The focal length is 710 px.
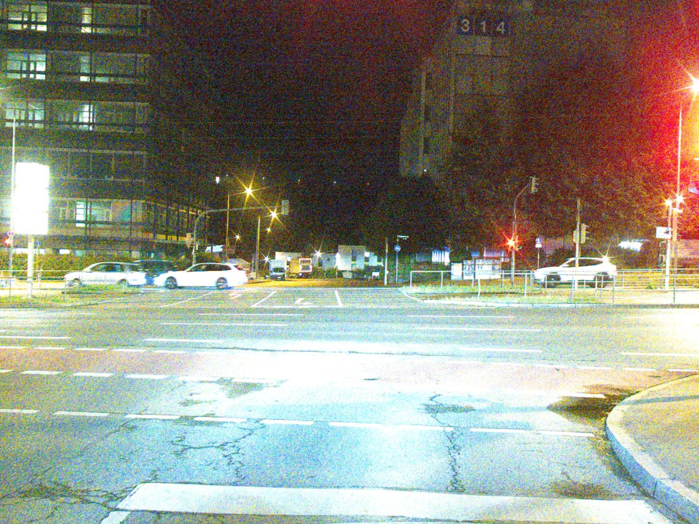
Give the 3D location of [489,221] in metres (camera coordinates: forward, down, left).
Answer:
(55.92, -3.06, -11.07)

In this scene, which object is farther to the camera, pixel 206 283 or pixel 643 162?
pixel 643 162

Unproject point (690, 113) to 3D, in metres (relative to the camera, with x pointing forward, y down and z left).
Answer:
(49.01, -9.93, -23.84)

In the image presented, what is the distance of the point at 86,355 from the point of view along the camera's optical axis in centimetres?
1143

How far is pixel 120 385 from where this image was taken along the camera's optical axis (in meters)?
8.96

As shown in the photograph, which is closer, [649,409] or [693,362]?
[649,409]

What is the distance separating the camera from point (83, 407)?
7.51 metres

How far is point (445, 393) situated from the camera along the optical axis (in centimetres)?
866

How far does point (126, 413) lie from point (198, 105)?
7294 cm

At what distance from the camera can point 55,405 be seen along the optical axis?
25.0ft

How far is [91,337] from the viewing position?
14.3 metres

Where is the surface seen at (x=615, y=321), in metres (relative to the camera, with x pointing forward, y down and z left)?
(18.67, 1.50, -7.06)

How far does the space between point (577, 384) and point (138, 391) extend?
18.6 feet

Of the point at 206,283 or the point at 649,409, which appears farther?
the point at 206,283

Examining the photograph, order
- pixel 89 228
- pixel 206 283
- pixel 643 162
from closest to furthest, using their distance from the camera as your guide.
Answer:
pixel 206 283, pixel 643 162, pixel 89 228

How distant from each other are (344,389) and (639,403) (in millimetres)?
3485

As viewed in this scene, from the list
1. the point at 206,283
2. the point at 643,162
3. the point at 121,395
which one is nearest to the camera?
the point at 121,395

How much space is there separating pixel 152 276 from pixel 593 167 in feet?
106

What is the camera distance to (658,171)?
160ft

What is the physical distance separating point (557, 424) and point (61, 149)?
59.9m

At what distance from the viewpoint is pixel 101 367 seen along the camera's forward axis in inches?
403

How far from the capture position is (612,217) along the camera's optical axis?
51.3 metres

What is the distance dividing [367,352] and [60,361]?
4878 millimetres
